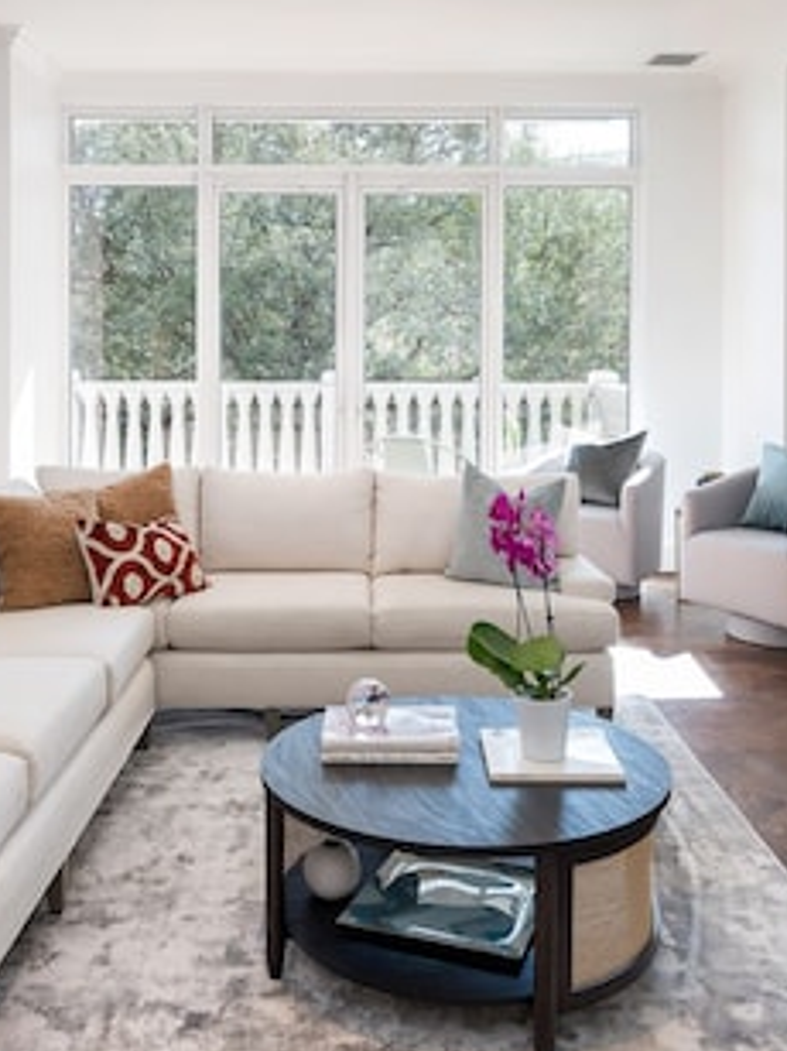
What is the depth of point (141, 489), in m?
4.021
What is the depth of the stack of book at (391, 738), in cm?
252.5
